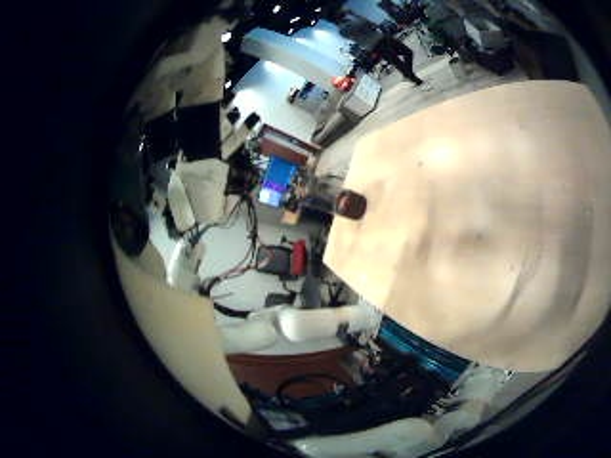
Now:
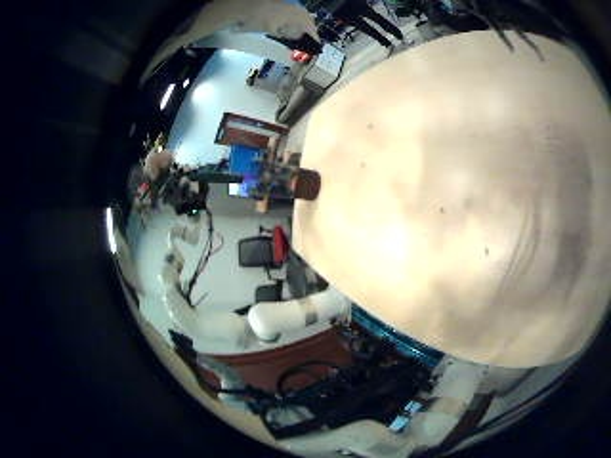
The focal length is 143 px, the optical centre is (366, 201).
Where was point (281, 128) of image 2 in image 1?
[315, 149]
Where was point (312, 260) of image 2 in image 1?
[345, 276]
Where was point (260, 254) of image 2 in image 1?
[278, 263]
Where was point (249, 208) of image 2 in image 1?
[276, 218]
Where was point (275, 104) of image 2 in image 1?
[312, 124]
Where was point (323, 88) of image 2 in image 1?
[359, 117]
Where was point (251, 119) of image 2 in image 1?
[287, 135]
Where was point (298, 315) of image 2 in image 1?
[331, 323]
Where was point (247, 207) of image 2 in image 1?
[275, 216]
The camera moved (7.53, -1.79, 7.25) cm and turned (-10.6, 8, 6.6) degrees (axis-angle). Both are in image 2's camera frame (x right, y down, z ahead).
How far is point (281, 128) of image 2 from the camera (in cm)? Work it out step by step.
Match in image 1: (315, 149)
Lens distortion: too large to triangulate
Estimated depth ≈ 342.7 cm
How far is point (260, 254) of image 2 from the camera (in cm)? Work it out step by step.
Match in image 1: (278, 263)
Lens distortion: too large to triangulate
Estimated depth ≈ 166.0 cm
